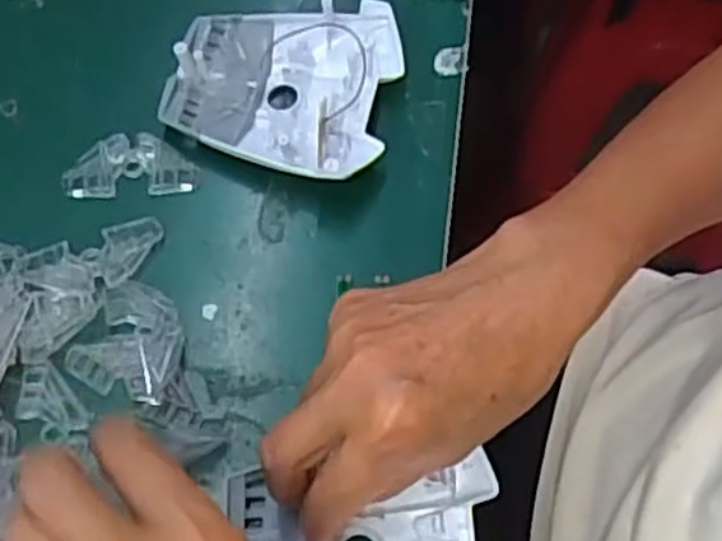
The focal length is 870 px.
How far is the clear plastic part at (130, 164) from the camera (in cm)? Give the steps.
Edges: (62, 176), (197, 169)
True size ≈ 6.6 cm
Apparent size = √((197 - 62)² + (176 - 169)²) = 135 px
Distance from the camera = focal length · true size / apparent size = 870 · 6.6 / 135 = 42.5 cm
